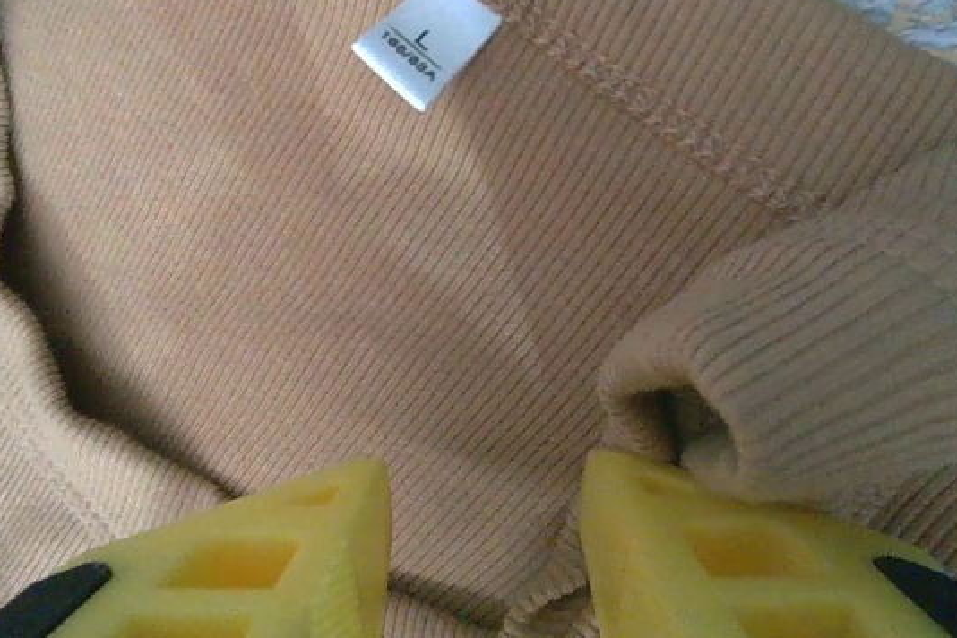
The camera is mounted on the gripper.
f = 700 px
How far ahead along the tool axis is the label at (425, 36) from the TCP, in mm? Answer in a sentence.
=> The forward distance from the fingertips along the tool axis to the label at (425, 36) is 20 mm.
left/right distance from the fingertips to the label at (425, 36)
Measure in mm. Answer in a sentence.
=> The left/right gap between the gripper fingers and the label at (425, 36) measures 8 mm left.
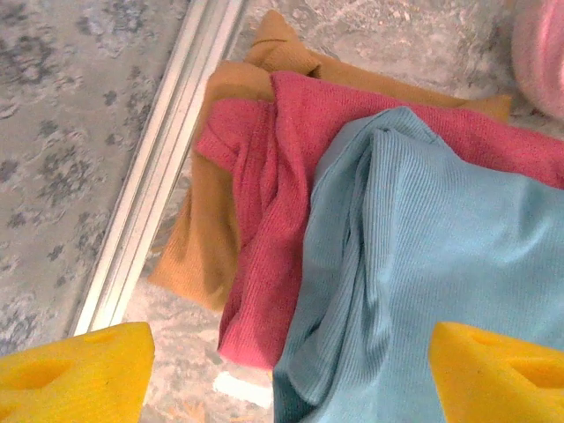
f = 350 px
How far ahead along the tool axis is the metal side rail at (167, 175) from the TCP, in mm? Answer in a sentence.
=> The forward distance from the fingertips along the tool axis to the metal side rail at (167, 175) is 184 mm.
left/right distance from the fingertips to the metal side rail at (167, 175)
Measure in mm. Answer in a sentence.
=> The left/right gap between the gripper fingers and the metal side rail at (167, 175) measures 95 mm left.
